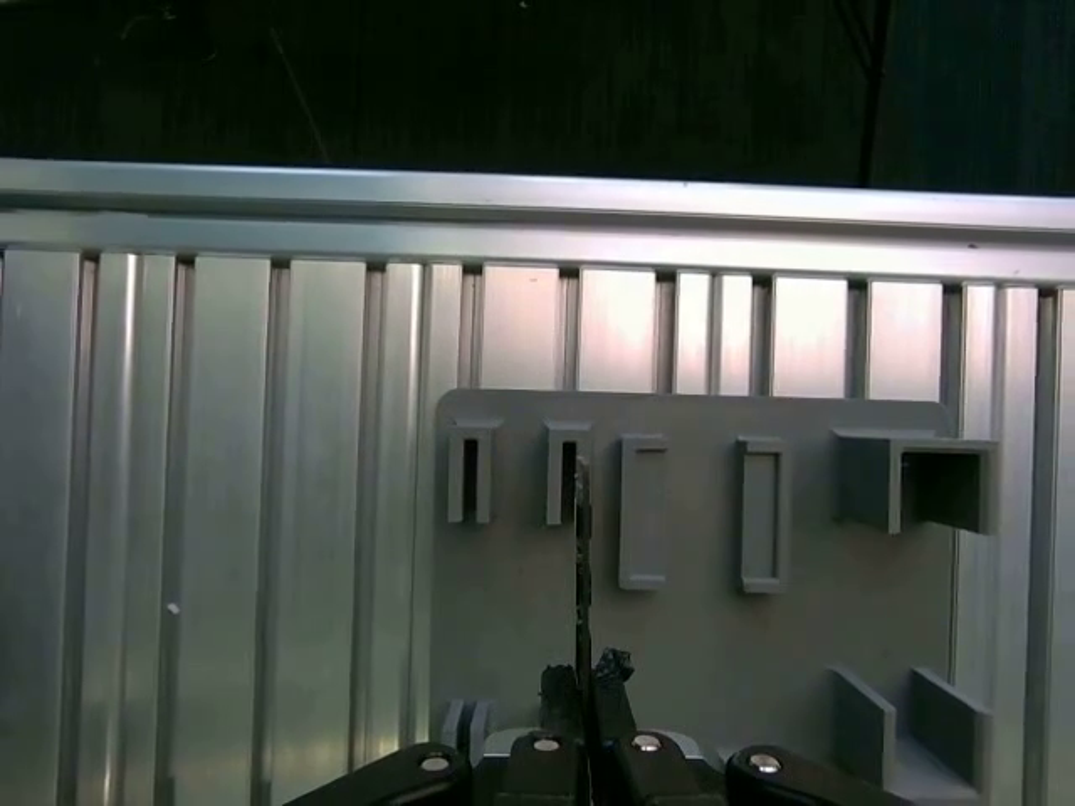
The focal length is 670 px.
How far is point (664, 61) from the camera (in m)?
1.07
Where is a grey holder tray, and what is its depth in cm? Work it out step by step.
Pixel: (775, 538)
Opposite edges: (433, 587), (949, 603)
Apparent size = √((949 - 433)² + (603 - 587)²) = 516 px
True size ≈ 20.7 cm
Depth = focal length × true size / apparent size = 670 × 20.7 / 516 = 26.9 cm
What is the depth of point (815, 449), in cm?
26.5
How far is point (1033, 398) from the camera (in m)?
0.27
